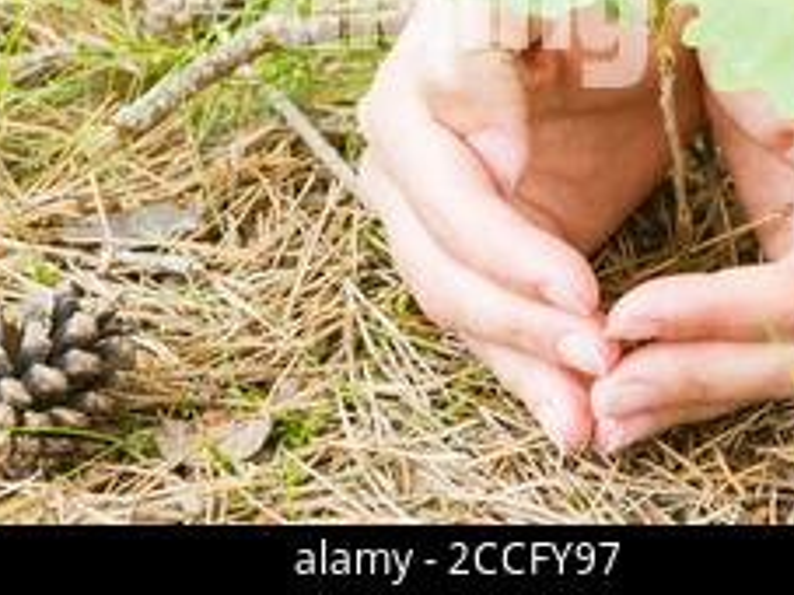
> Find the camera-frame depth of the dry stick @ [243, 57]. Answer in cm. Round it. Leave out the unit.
105
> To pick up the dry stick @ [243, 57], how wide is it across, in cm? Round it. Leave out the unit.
1
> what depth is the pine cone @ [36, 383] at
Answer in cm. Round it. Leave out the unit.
91
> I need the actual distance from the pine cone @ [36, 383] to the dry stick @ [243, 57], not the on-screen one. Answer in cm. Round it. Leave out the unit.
18
